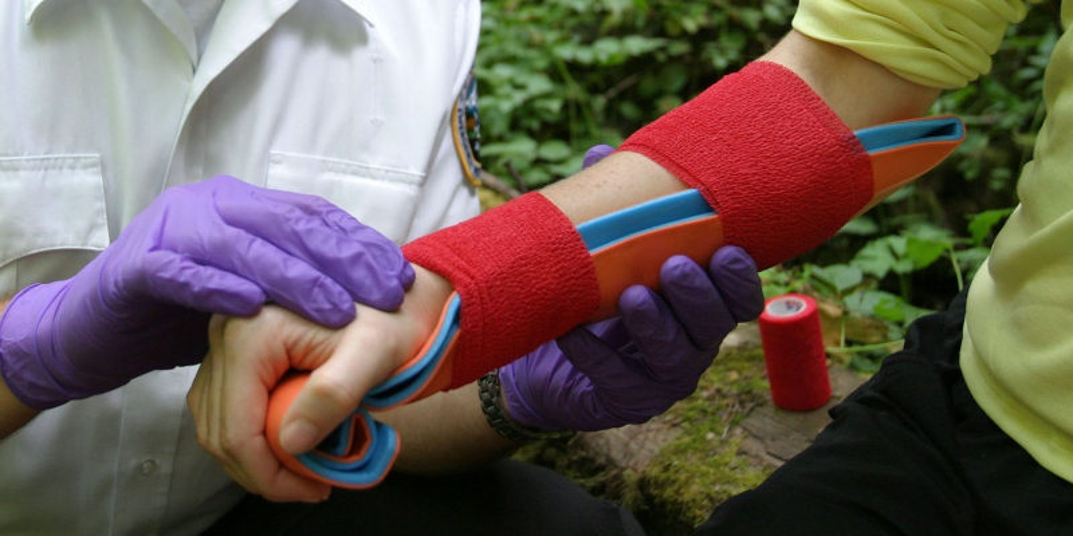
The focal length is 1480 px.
Question: Where along the depth axis is the purple latex glove seen at (636, 349), counting from the camera?
A: 90.4cm B: 175.3cm
Answer: A

Question: how wide would u say the red bandage wrap seen at (763, 161) is
A: 10.1cm B: 5.7cm
Answer: A

Question: Estimate the distance between the camera and the red bandage wrap seen at (763, 161).
A: 171.6cm B: 84.1cm
Answer: B

